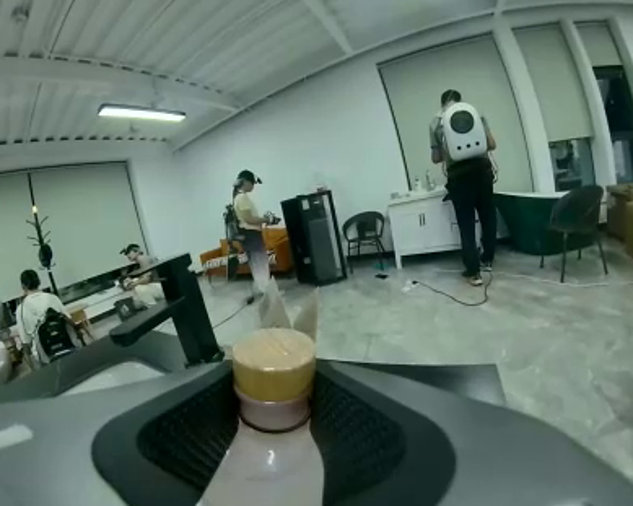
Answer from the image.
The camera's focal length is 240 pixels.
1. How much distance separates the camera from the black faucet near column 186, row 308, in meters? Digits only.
0.32
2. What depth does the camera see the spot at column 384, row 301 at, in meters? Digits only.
2.06
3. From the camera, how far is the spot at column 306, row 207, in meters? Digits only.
2.60
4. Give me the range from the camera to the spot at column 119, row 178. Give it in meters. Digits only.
3.40
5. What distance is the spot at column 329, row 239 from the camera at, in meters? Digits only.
2.72
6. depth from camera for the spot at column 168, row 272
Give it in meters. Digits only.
0.31
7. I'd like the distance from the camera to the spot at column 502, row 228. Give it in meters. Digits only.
2.58
